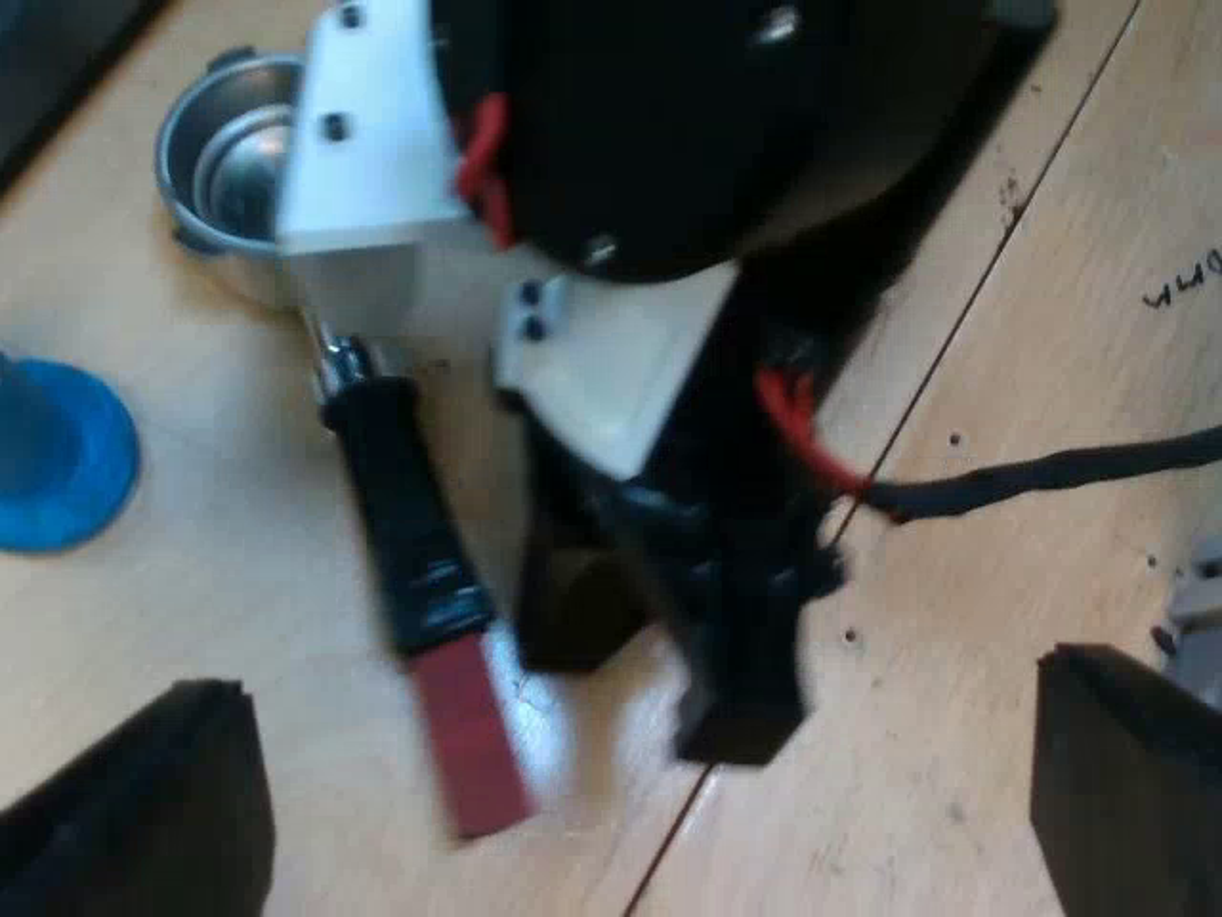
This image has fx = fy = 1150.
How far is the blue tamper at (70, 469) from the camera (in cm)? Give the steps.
Actual size ≈ 4.7 cm
Opposite edges: (70, 365), (70, 547)
Size in pixels = 547 - 365 = 182 px
Depth = focal length * actual size / size in pixels = 1150 * 4.7 / 182 = 29.7 cm
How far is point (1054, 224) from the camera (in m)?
0.37
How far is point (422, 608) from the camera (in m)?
0.28
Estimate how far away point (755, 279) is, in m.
0.20
